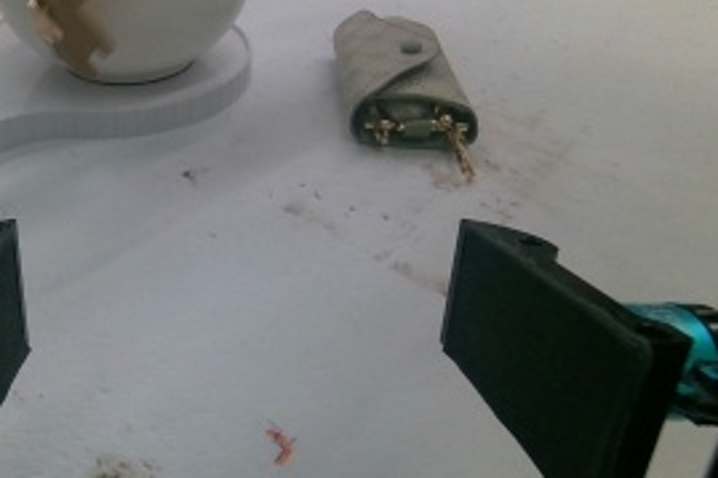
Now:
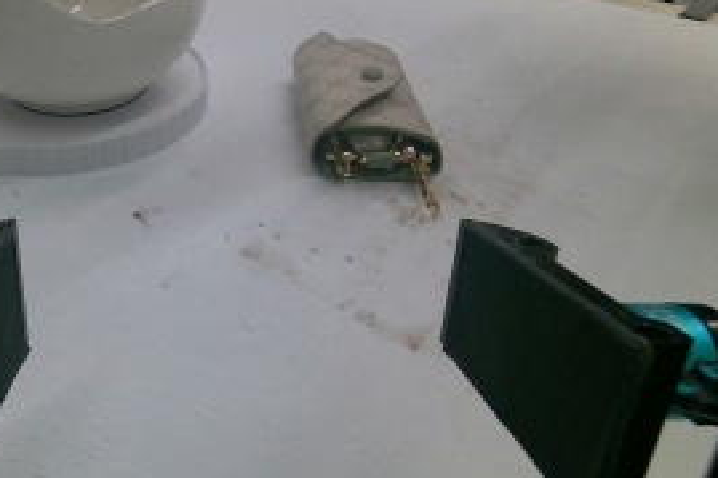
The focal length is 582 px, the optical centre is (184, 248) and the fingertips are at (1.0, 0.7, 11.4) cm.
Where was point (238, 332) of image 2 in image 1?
[282, 276]
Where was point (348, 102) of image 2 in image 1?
[387, 73]
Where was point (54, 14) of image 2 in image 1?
out of view
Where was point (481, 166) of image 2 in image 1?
[516, 137]
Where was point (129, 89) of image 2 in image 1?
[179, 60]
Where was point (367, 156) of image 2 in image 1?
[404, 124]
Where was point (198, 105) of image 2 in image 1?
[243, 77]
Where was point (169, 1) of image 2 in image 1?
out of view
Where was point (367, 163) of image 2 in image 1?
[404, 131]
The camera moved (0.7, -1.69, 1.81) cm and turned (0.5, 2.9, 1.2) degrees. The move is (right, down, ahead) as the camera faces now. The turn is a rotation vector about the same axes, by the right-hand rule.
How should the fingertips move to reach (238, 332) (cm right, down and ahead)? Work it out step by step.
Same point in image 1: (282, 276)
Lens distortion: small
Without the rotation = (282, 276) rotated by (-0.5, -2.9, -1.2) degrees = (253, 279)
Disparity in y = 279 - 332 = -53 px
Pixels from centre = 279 - 248 = 31 px
Depth = (focal length × move down - pixels from centre × move ahead) / disparity = (582 × (-1.69) - 31 × 1.81) / (-53) = (-983.58 - 56.11) / (-53) = -1039.69 / (-53) = 19.6 cm
Right of the camera = (x - centre x) × depth / focal length = (238 - 184) × 19.6 / 582 = 1.8 cm
Down from the camera = (y - centre y) × depth / focal length = (332 - 248) × 19.6 / 582 = 2.8 cm
From the fingertips = (right, down, depth) - fingertips = (1.8, 2.8, 19.6) - (1.0, 0.7, 11.4) = (0.8, 2.1, 8.2) cm
If I closed now, would that point be between the fingertips? no
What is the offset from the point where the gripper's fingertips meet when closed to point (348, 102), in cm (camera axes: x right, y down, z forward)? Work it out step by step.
Same point in image 1: (387, 73)
Lens distortion: small
Without the rotation = (387, 73) rotated by (-0.5, -2.9, -1.2) degrees = (350, 77)
Disparity in y = 77 - 102 = -25 px
Pixels from centre = 77 - 248 = -171 px
Depth = (focal length × move down - pixels from centre × move ahead) / disparity = (582 × (-1.69) - (-171) × 1.81) / (-25) = (-983.58 - (-309.51)) / (-25) = -674.07 / (-25) = 27.0 cm
Right of the camera = (x - centre x) × depth / focal length = (348 - 184) × 27.0 / 582 = 7.6 cm
Down from the camera = (y - centre y) × depth / focal length = (102 - 248) × 27.0 / 582 = -6.8 cm
From the fingertips = (right, down, depth) - fingertips = (7.6, -6.8, 27.0) - (1.0, 0.7, 11.4) = (6.6, -7.5, 15.6) cm
If I closed now, would that point be between the fingertips? no
